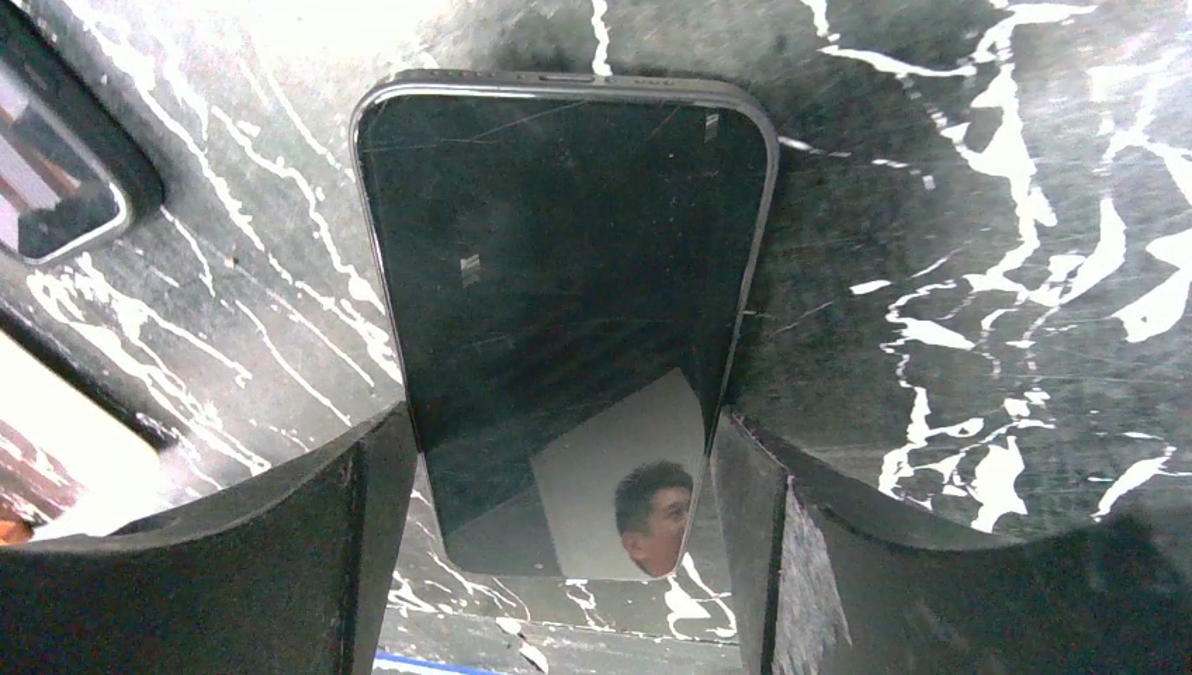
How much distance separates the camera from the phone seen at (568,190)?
105 millimeters

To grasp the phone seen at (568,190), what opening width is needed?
70 millimeters

